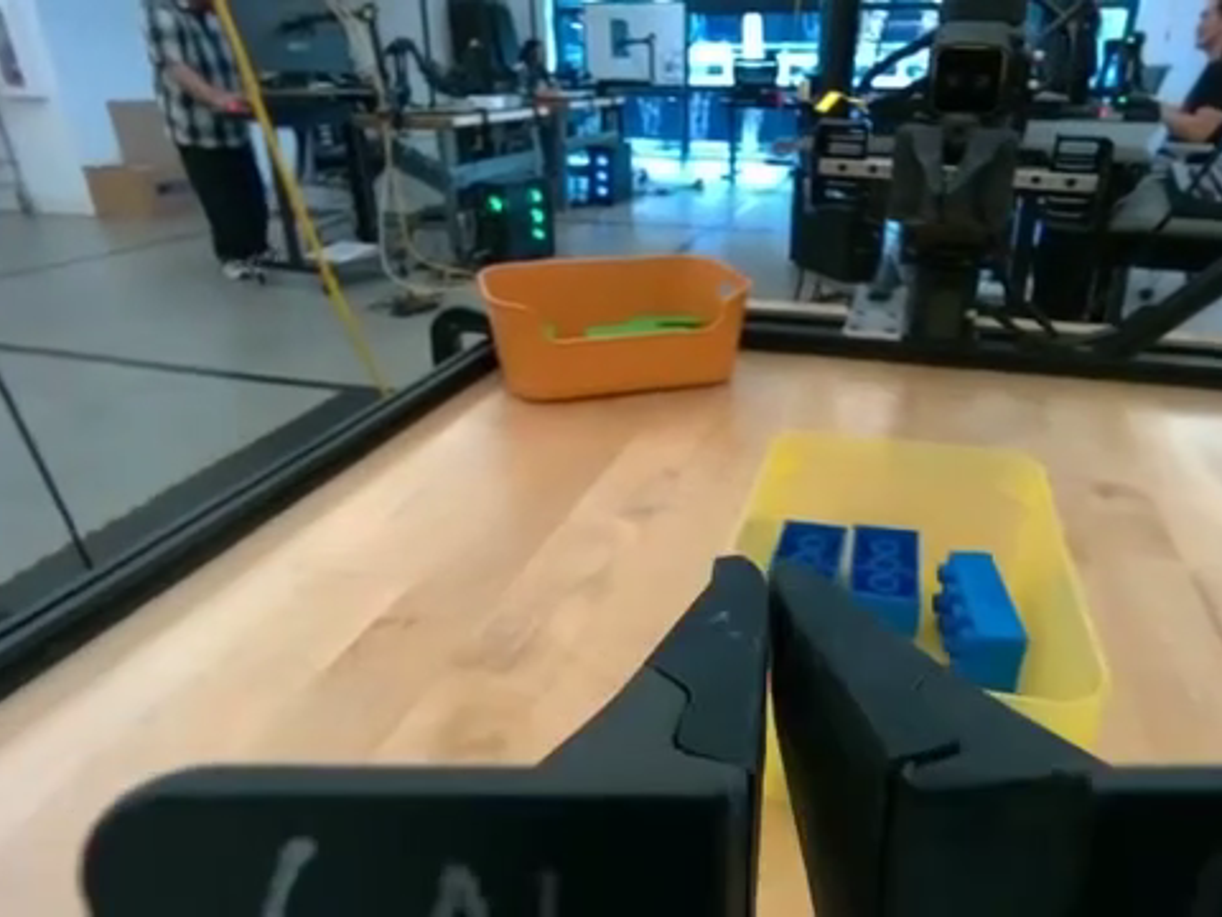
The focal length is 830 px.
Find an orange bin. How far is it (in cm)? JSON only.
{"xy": [558, 296], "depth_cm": 70.4}
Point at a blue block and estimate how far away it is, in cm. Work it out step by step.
Location: (981, 627)
Opposite edges: (942, 640), (1014, 609)
Apparent size = sqrt((1014 - 942)**2 + (640 - 609)**2) = 78 px
Actual size ~ 3.1 cm
Depth = focal length * actual size / apparent size = 830 * 3.1 / 78 = 33.0 cm
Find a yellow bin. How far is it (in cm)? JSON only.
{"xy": [953, 492], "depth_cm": 40.4}
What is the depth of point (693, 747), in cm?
6.1
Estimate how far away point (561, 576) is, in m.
0.414
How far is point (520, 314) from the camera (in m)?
0.592
